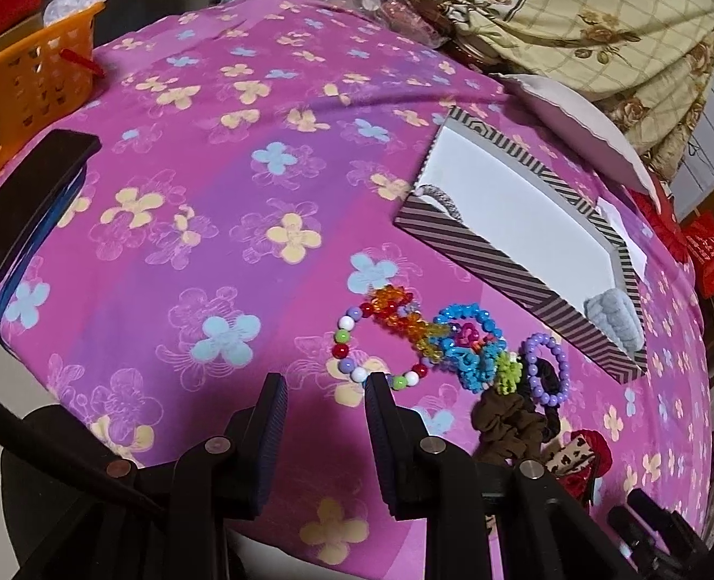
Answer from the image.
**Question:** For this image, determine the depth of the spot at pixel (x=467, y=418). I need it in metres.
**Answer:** approx. 0.211 metres

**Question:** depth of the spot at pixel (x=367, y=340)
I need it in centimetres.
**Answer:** approx. 21.6 centimetres

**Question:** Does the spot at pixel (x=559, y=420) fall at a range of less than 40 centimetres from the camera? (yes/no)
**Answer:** yes

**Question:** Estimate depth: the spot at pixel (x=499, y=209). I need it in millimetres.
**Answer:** approx. 340 millimetres

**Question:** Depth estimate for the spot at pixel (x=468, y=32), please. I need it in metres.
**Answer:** approx. 0.670 metres

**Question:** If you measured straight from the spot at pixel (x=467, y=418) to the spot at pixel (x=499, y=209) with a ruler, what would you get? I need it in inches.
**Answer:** approx. 9.2 inches

